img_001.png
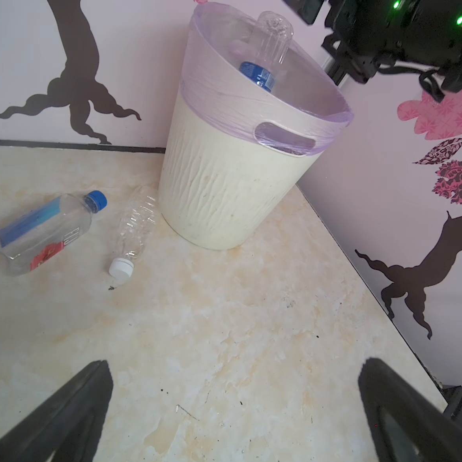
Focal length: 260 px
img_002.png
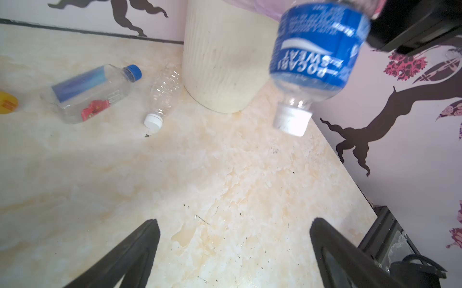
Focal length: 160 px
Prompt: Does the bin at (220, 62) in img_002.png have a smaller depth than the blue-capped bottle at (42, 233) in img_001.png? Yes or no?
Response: yes

